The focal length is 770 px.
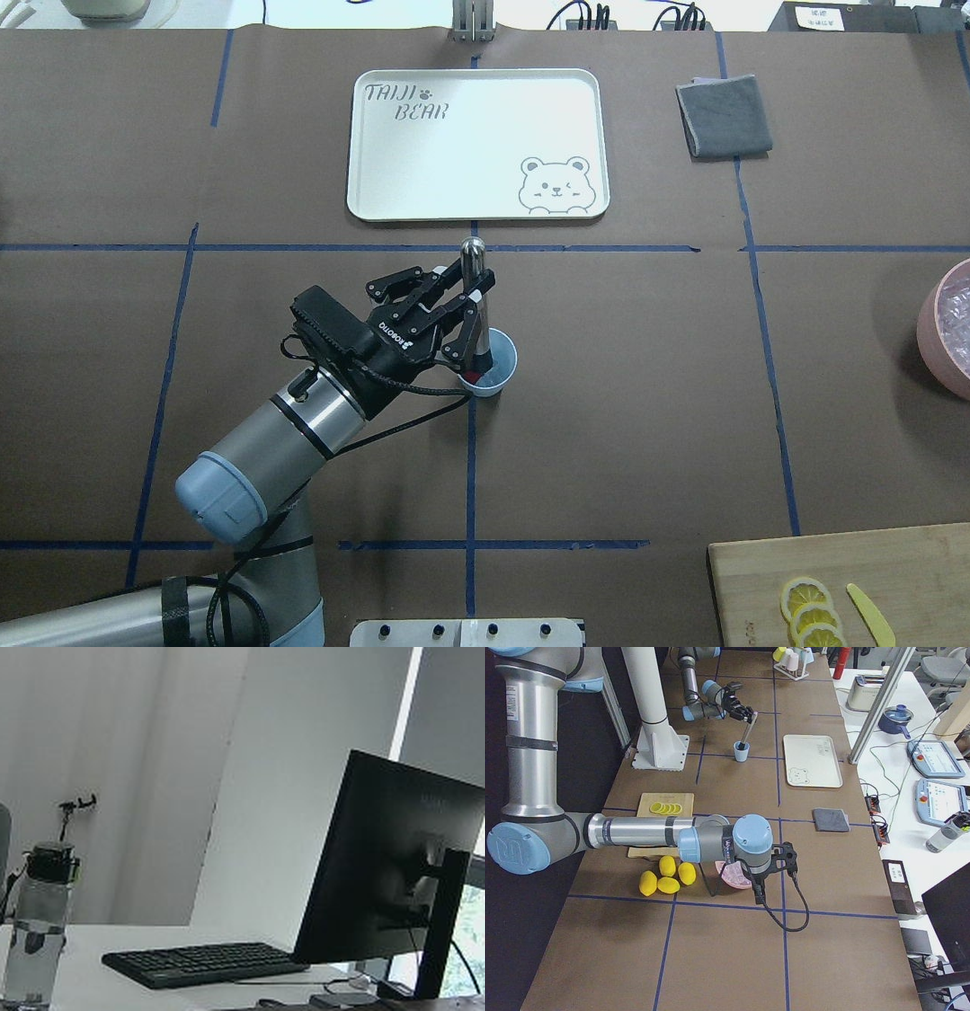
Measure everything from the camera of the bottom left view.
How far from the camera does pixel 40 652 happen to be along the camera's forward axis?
269.0cm

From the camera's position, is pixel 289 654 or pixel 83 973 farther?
pixel 289 654

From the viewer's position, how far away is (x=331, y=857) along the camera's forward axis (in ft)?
3.531

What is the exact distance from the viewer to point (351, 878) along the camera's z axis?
1132 mm

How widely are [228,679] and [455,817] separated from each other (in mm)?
1232

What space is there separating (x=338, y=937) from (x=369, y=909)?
0.256 ft

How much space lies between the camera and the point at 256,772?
98.95 inches

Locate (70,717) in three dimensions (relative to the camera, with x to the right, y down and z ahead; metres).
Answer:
(-0.623, -0.403, 2.817)

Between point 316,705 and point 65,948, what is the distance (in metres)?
1.526

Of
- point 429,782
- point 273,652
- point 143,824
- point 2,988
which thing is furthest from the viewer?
point 143,824

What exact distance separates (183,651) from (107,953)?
4.753ft

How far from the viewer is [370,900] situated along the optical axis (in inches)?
46.79

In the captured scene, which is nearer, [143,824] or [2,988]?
[2,988]

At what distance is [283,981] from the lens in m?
1.457

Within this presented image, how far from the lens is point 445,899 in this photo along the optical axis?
123.1 centimetres

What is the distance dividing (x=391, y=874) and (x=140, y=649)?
5.331 ft

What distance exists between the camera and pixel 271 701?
2.494m

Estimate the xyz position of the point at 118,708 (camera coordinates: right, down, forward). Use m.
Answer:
(-0.420, -0.411, 2.636)

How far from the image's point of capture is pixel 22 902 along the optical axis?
103.8 cm

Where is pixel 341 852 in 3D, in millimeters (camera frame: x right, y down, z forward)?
(140, 33, 1090)

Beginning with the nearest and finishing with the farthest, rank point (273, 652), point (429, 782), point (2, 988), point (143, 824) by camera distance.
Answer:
point (2, 988), point (429, 782), point (273, 652), point (143, 824)

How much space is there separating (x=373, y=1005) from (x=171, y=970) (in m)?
0.386
